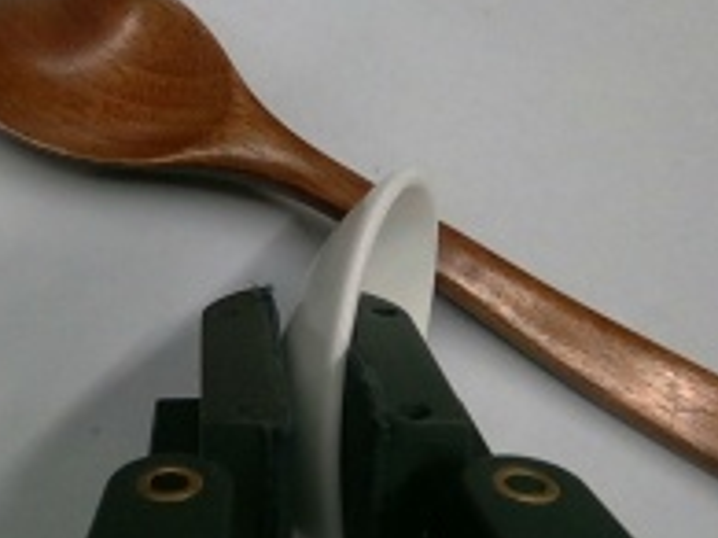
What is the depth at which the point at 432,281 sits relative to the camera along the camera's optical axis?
0.426 ft

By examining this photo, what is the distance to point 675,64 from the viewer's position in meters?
0.18

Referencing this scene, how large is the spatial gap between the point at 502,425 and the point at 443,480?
0.06 meters

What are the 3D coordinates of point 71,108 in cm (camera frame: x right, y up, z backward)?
(-4.2, 2.3, -11.2)

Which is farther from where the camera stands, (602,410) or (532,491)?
(602,410)

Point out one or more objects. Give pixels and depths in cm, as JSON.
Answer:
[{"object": "white spoon", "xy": [318, 407], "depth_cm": 8.9}]

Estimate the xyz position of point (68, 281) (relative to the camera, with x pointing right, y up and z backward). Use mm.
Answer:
(-47, -2, -125)

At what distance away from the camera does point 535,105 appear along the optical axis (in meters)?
0.17

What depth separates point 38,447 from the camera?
0.11 metres

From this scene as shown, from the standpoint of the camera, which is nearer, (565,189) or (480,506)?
(480,506)

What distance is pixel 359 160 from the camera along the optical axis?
5.93 inches

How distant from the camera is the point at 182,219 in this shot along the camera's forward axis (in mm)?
136

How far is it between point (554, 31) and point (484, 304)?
0.07 metres

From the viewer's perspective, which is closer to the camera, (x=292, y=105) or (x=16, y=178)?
(x=16, y=178)

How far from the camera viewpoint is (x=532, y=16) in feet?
0.59

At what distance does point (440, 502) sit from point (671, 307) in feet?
0.30

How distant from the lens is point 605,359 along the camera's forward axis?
0.454ft

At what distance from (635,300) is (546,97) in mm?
45
